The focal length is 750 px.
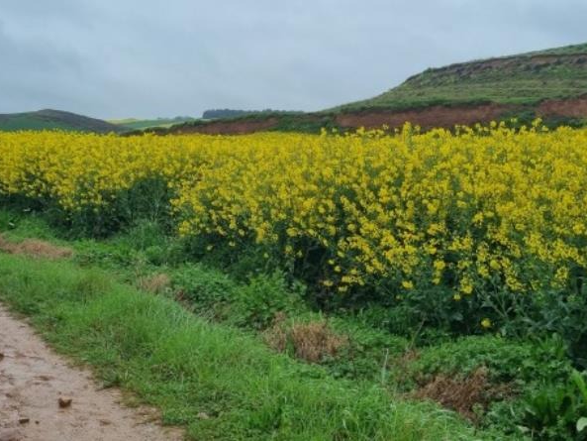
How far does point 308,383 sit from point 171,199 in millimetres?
7443

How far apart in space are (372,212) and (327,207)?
0.77m

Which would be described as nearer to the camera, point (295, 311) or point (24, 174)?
point (295, 311)

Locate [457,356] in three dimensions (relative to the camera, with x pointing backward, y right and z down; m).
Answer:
(-5.58, 1.19, 0.99)

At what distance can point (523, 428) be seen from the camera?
453 cm

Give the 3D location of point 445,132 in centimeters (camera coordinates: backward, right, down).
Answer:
(-885, 175, -102)

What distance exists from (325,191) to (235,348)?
10.7 feet

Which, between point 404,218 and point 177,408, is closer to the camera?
point 177,408

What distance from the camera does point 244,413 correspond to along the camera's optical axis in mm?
4495

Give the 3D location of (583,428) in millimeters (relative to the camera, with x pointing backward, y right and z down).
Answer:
(-4241, 1579, 1135)

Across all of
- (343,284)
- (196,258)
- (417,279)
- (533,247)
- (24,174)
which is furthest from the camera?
(24,174)

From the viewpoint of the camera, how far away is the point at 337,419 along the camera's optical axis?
4.32 meters

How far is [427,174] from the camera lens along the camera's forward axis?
7658 millimetres

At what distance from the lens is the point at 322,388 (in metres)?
4.92

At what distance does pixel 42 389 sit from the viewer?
5110 mm

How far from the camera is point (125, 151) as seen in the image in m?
13.9

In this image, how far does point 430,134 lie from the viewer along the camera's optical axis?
897cm

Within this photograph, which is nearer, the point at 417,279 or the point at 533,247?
the point at 533,247

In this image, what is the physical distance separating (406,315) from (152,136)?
10.8 metres

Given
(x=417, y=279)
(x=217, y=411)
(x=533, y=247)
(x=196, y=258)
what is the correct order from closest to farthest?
1. (x=217, y=411)
2. (x=533, y=247)
3. (x=417, y=279)
4. (x=196, y=258)

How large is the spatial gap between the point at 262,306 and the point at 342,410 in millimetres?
3008

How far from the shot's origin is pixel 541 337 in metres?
5.43

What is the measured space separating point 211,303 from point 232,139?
911cm
